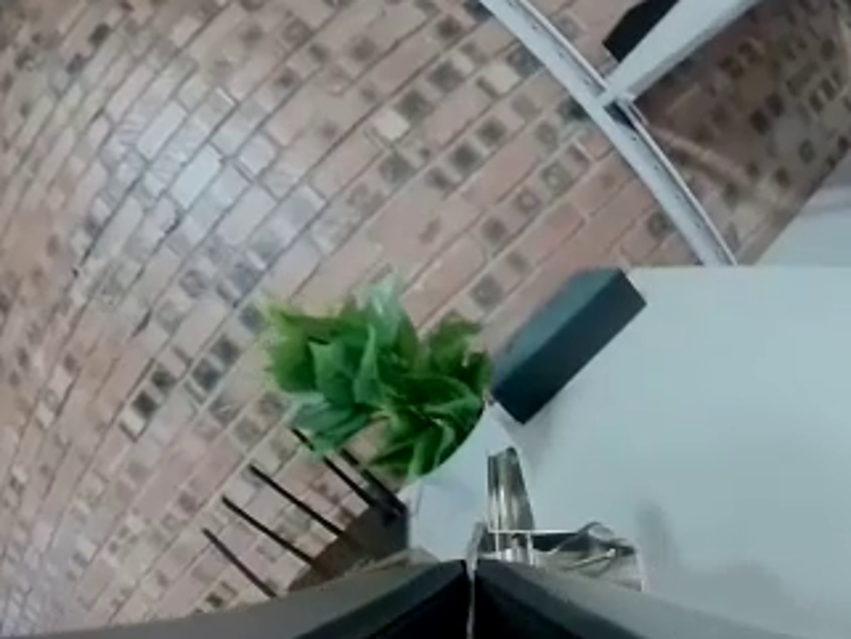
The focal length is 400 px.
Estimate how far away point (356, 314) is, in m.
0.344
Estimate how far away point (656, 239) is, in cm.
65.3
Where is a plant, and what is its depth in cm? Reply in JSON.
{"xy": [377, 380], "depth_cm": 34.8}
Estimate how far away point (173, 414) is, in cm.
63.5
